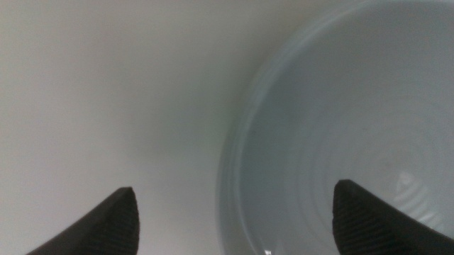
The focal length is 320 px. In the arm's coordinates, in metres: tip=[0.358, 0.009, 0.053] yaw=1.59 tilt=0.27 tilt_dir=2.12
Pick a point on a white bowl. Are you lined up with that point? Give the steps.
White bowl: at (347, 117)
Going straight down, the gripper lands at: (226, 190)
Error right in the picture ~ 0.055 m
Error up in the picture ~ 0.028 m
Picture right, in the arm's axes = (cos(yaw), sin(yaw)) = (cos(1.59), sin(1.59)) = (-0.019, 1.000)
Picture up, in the arm's axes = (-sin(yaw), cos(yaw)) = (-1.000, -0.019)
Move = error right * picture right + error up * picture up = 0.055 * (-0.019, 1.000) + 0.028 * (-1.000, -0.019) = (-0.029, 0.054) m
Target = tip + move = (0.358, 0.009) + (-0.029, 0.054) = (0.329, 0.063) m
Length of the move = sqrt((-0.029)**2 + 0.054**2) = 0.061 m
Lined up (within 0.02 m)? 0.061 >= 0.02, so no
